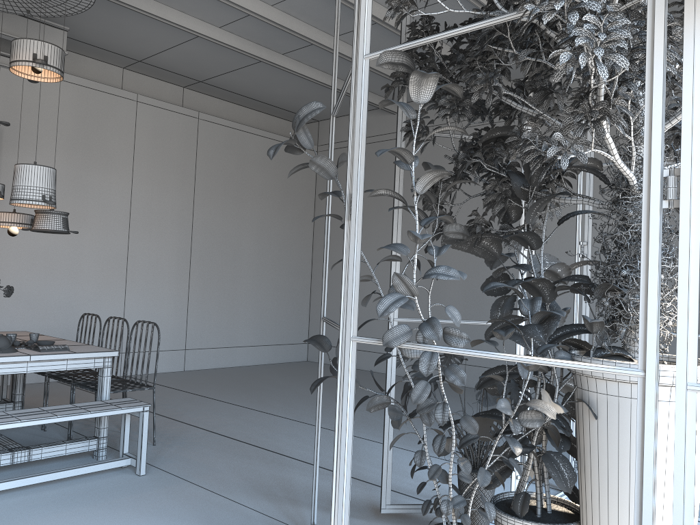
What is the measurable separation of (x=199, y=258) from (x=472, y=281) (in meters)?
4.04

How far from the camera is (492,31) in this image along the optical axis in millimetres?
2945

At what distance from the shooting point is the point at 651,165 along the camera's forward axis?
65.7 inches

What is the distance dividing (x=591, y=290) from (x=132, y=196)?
705 centimetres

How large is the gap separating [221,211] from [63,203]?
7.90 feet

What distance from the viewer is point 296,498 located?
149 inches

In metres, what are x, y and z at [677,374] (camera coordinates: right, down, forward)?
(0.86, 0.29, 1.59)

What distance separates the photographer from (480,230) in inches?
115

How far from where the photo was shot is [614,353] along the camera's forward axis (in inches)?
97.8

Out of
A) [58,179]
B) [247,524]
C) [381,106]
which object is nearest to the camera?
[381,106]

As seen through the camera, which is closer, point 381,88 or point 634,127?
point 634,127

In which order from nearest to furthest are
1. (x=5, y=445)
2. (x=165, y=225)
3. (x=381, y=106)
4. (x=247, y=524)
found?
1. (x=381, y=106)
2. (x=247, y=524)
3. (x=5, y=445)
4. (x=165, y=225)

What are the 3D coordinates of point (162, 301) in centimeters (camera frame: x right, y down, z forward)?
(-268, 55, 866)

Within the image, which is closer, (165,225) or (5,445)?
(5,445)

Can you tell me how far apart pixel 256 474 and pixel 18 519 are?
149 centimetres

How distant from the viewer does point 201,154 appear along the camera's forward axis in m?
9.13

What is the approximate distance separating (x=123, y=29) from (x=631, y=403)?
23.4ft

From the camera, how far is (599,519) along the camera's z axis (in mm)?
2436

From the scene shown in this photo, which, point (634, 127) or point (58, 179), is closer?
point (634, 127)

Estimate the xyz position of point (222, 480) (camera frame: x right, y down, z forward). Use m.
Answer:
(-0.86, 1.47, 4.08)

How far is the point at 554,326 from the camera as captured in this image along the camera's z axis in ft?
7.43

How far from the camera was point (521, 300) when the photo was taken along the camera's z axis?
95.1 inches

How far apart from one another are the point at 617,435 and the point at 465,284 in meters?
6.42
